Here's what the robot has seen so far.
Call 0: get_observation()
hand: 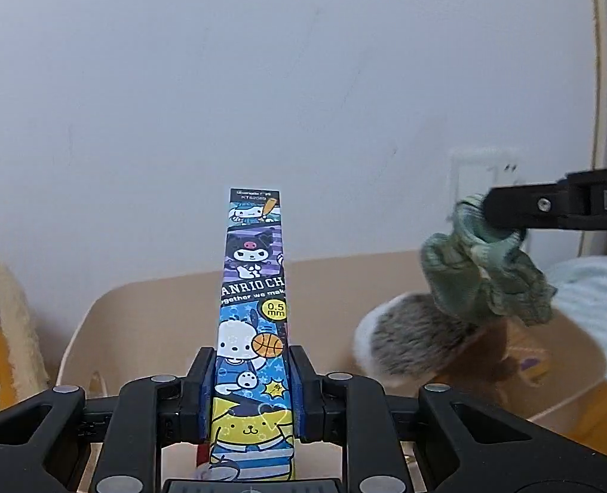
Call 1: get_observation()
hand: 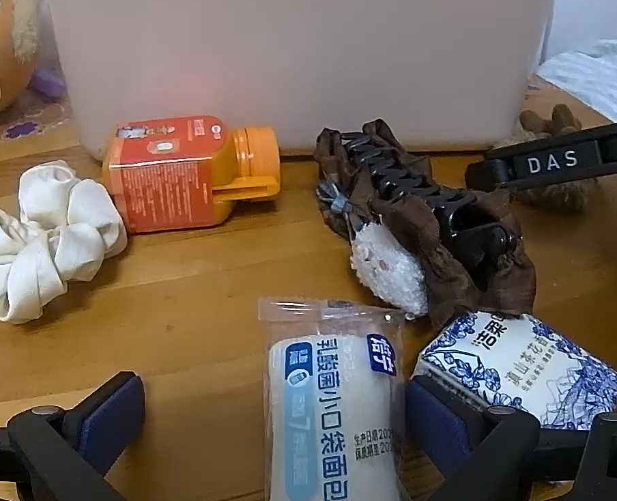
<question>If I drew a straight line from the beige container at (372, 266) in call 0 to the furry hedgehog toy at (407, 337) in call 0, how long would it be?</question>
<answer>~9.5 cm.</answer>
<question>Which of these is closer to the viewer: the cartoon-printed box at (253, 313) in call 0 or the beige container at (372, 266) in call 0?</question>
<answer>The cartoon-printed box.</answer>
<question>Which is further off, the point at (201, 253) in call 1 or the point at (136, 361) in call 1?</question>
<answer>The point at (201, 253) in call 1.</answer>
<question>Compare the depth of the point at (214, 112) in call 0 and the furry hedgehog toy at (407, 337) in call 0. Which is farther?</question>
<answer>The point at (214, 112) in call 0.</answer>
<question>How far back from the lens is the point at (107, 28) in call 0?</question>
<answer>~32.7 cm.</answer>
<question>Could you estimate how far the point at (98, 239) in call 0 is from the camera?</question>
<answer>~38.3 cm.</answer>
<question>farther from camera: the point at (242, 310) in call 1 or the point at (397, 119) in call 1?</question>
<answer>The point at (397, 119) in call 1.</answer>
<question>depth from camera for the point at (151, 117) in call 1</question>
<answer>~25.0 cm.</answer>
